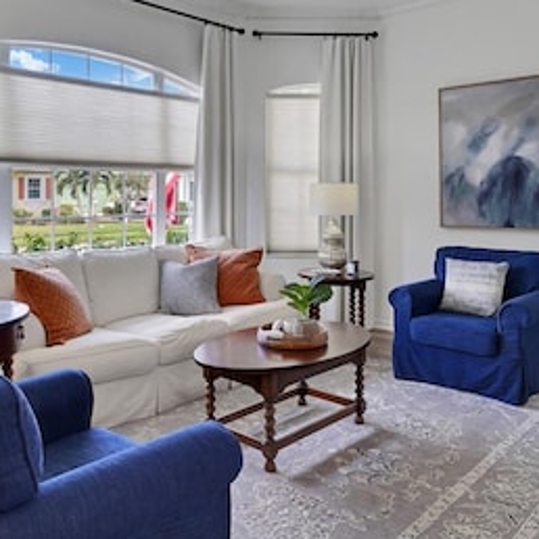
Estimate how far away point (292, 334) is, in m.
3.09
